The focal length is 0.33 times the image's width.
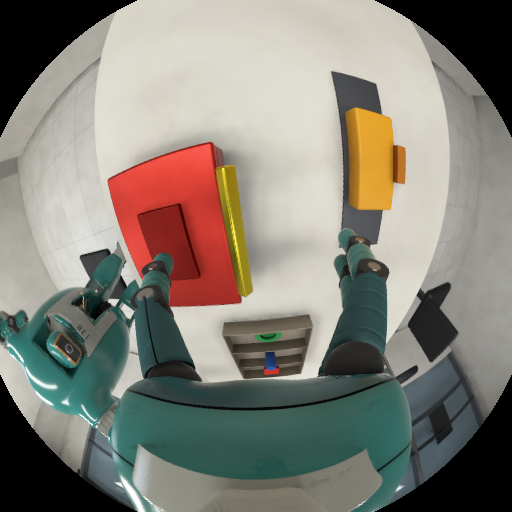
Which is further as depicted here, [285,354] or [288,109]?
[285,354]

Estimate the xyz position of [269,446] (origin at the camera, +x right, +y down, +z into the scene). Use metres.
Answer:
(0.002, 0.030, 0.014)

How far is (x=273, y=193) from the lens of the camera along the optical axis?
0.214 metres

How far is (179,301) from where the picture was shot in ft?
0.724

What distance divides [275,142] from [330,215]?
0.128m

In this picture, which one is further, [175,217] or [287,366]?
[287,366]

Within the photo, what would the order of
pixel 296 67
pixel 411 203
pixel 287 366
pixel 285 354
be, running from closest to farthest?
1. pixel 296 67
2. pixel 411 203
3. pixel 285 354
4. pixel 287 366

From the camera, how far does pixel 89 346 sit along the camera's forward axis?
0.848ft

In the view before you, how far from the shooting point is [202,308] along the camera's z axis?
0.314 meters

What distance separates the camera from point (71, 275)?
1.341m

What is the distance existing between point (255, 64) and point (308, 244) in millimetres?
280

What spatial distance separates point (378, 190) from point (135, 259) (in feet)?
1.105

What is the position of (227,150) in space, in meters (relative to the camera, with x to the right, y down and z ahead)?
(-0.036, -0.133, 0.184)

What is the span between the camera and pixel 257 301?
0.306 meters

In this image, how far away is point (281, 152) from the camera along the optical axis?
0.187m

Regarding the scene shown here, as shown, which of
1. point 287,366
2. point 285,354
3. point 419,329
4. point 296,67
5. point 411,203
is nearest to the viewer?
point 296,67

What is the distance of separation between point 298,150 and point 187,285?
0.743ft

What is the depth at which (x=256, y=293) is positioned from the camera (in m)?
0.296

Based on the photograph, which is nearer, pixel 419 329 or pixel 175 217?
pixel 175 217

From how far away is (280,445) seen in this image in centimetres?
1.4

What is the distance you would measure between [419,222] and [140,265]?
49.5 centimetres

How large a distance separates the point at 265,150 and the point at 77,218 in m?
1.994

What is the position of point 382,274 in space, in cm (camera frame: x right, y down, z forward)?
(5.8, 0.8, 6.3)
